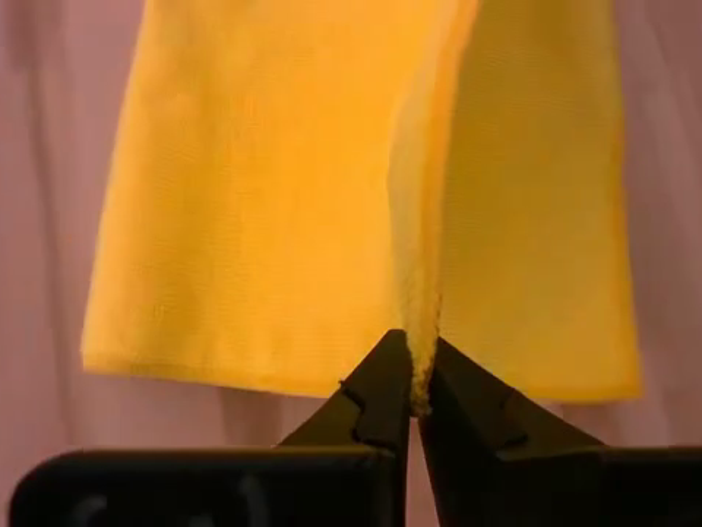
Looking at this photo, what's the depth of the surface at (360, 470)? Reply in plain English.
The z-distance from the camera to the surface at (360, 470) is 1.4 inches.

Looking at this photo, what's the depth of the surface at (117, 274)? Reply in plain English.
The z-distance from the camera to the surface at (117, 274) is 6.6 inches.

Looking at this photo, what's the depth of the surface at (421, 353)? Reply in plain English.
The z-distance from the camera to the surface at (421, 353) is 3.6 inches.

Looking at this photo, what's the depth of the surface at (244, 271)? Reply in plain English.
The z-distance from the camera to the surface at (244, 271) is 7.0 inches.

Looking at this photo, what's the depth of the surface at (3, 201)? Reply in plain English.
The z-distance from the camera to the surface at (3, 201) is 7.1 inches.

